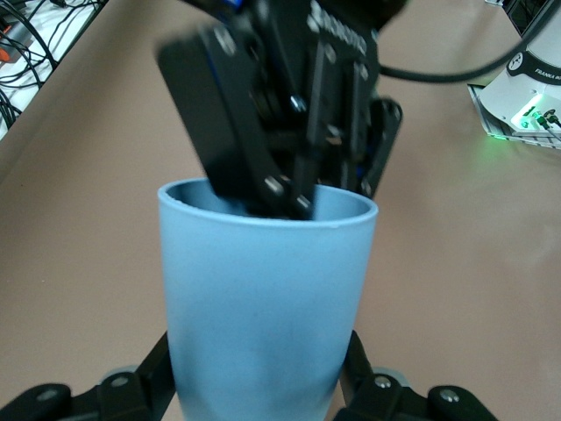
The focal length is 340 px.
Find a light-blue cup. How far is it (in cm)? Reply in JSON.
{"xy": [264, 291], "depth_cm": 10.4}
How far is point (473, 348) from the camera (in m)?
0.477
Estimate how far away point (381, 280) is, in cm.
51.5
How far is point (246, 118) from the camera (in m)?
0.111
